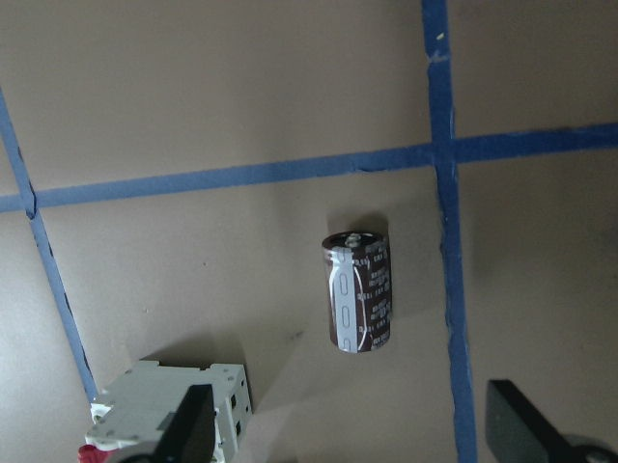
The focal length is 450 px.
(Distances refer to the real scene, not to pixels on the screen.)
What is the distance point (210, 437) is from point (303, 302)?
4.22 inches

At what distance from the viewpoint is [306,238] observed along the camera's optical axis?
0.750 feet

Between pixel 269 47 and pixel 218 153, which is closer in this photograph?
pixel 269 47

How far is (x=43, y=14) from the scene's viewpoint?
228 millimetres

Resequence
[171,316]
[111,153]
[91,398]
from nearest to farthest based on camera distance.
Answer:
1. [111,153]
2. [171,316]
3. [91,398]

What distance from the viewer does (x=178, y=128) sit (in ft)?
0.749

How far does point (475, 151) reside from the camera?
7.76 inches

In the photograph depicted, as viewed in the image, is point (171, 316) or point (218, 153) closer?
point (218, 153)

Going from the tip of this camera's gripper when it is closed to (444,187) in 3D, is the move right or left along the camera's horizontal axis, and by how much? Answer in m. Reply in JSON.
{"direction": "right", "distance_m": 0.048}

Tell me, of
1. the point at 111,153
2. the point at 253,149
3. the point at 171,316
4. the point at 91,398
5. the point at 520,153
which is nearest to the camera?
the point at 520,153

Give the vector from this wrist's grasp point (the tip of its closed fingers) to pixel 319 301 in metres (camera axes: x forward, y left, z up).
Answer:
(0.077, 0.009, 0.021)

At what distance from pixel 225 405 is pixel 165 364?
6.3 centimetres

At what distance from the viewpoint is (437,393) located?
23.6 centimetres

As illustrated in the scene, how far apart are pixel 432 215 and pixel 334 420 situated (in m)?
0.133

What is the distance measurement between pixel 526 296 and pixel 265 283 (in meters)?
0.131

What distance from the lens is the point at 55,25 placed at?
22.8 cm

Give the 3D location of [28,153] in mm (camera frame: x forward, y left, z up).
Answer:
(255, 163, 44)

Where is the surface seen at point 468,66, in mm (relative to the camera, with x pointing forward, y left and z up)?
(188, -66, 69)

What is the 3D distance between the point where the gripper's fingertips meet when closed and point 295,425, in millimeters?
122

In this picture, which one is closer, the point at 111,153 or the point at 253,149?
the point at 253,149

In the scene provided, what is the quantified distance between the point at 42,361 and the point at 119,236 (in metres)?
0.121

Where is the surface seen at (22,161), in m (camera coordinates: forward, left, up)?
(0.258, 0.168, 0.040)

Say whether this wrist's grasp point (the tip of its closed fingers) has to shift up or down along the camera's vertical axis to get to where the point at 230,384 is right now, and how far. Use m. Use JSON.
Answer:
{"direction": "down", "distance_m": 0.026}

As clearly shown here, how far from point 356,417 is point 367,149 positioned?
0.151 meters

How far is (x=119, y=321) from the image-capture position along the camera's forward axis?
0.904ft

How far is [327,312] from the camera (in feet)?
0.781

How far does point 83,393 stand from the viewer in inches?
11.86
